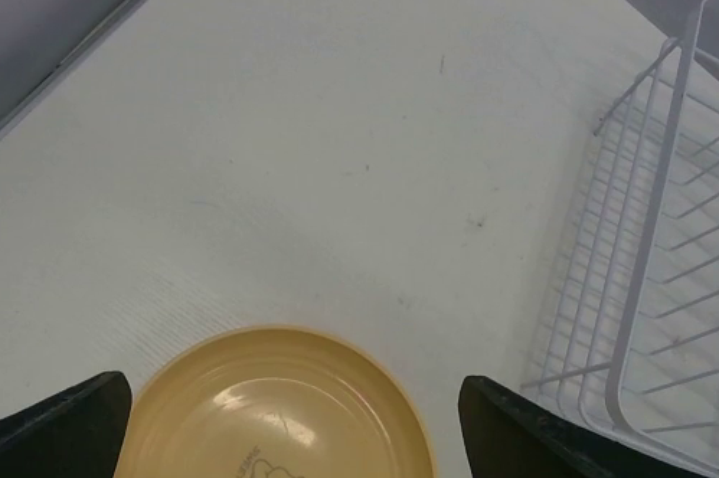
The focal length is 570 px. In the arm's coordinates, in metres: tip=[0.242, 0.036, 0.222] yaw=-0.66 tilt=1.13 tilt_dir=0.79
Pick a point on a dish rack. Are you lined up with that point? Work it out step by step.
Dish rack: at (659, 340)
Where the gripper would land, going straight down: (217, 422)
Offset right in the picture ≈ 0.339 m
Offset up in the picture ≈ 0.070 m
Picture right, in the arm's axes = (cos(yaw), sin(yaw)) = (cos(-0.66), sin(-0.66)) = (0.790, -0.613)
Picture up, in the arm's axes = (-sin(yaw), cos(yaw)) = (0.613, 0.790)
Move = offset right × picture right + offset up × picture up = 0.339 × (0.790, -0.613) + 0.070 × (0.613, 0.790) = (0.311, -0.153) m
New position = tip + move = (0.242, 0.036) + (0.311, -0.153) = (0.553, -0.117) m
Distance to move = √(0.311² + (-0.153)²) = 0.347 m
Lined up (within 0.02 m)? 0.347 ≥ 0.02, so no
